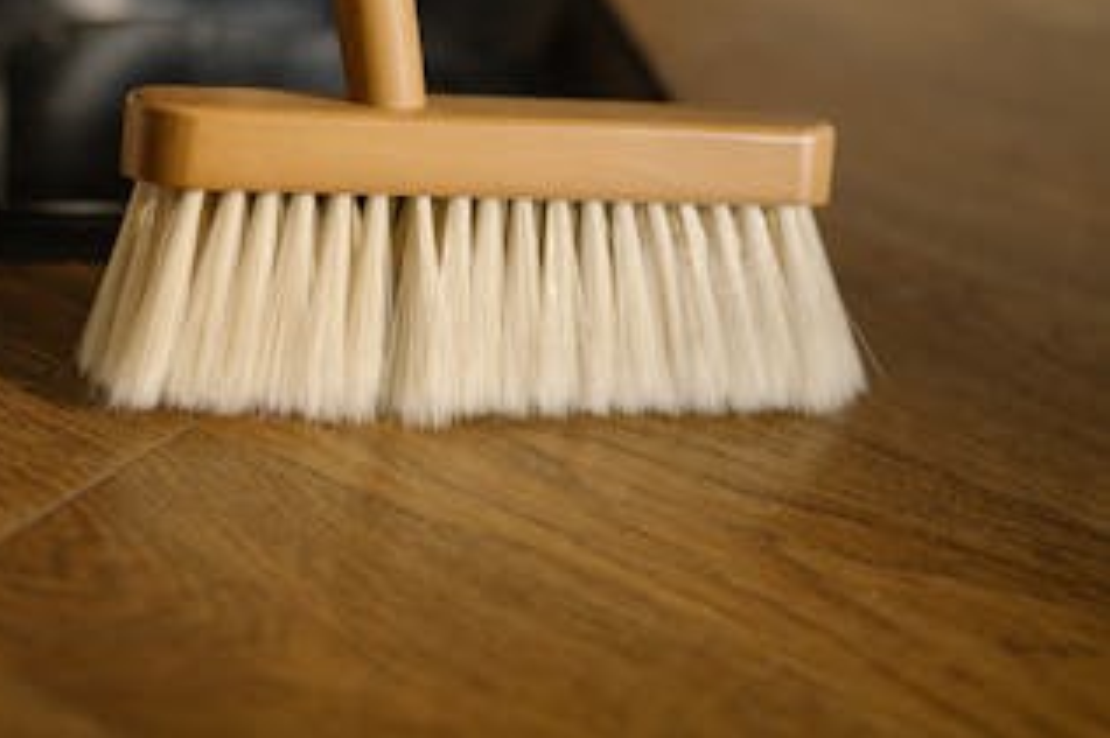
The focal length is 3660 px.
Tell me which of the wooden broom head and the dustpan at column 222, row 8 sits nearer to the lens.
the wooden broom head

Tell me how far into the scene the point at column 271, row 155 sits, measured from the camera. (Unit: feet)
4.0 feet

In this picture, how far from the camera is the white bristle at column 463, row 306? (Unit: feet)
4.1 feet

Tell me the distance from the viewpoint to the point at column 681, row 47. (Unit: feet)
5.4 feet

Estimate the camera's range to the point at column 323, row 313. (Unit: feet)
4.1 feet

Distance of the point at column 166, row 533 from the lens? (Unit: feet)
4.0 feet

